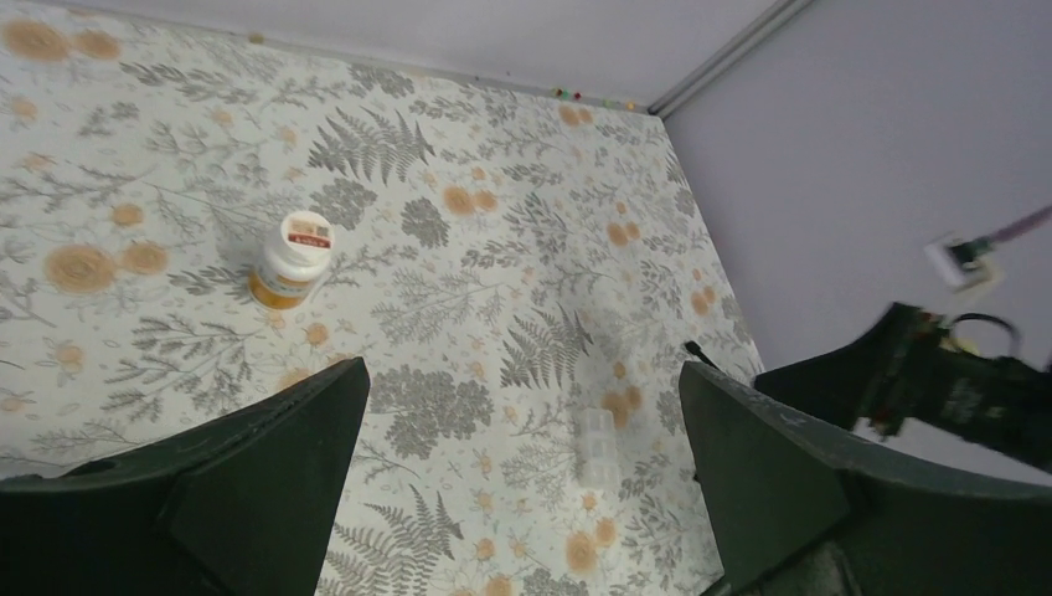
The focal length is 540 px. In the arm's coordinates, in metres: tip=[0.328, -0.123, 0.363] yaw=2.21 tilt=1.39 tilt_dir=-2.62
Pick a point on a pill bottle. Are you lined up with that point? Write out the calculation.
Pill bottle: at (290, 267)
Going straight down, the gripper lands at: (261, 502)
Error right in the image ≈ -0.031 m, ignoring height (the point only appears right of the landing spot because of the viewpoint)
Error up in the image ≈ 0.155 m
Image right, in the arm's axes = (cos(yaw), sin(yaw)) = (cos(2.21), sin(2.21)) = (-0.597, 0.803)
Image up, in the arm's axes = (-sin(yaw), cos(yaw)) = (-0.803, -0.597)
Move = error right × image right + error up × image up = -0.031 × (-0.597, 0.803) + 0.155 × (-0.803, -0.597) = (-0.106, -0.117) m
New position = tip + move = (0.328, -0.123) + (-0.106, -0.117) = (0.222, -0.240) m
Distance to move = √((-0.106)² + (-0.117)²) = 0.158 m
Lined up (within 0.02 m)? 0.158 ≥ 0.02, so no
